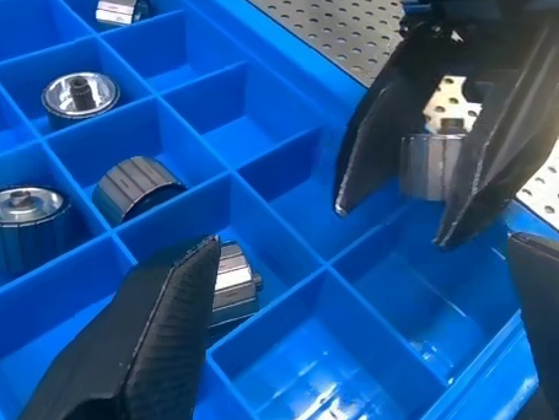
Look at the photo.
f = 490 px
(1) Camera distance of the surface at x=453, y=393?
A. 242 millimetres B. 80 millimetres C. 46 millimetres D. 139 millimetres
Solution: D
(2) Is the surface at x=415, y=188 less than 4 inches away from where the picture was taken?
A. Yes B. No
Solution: B
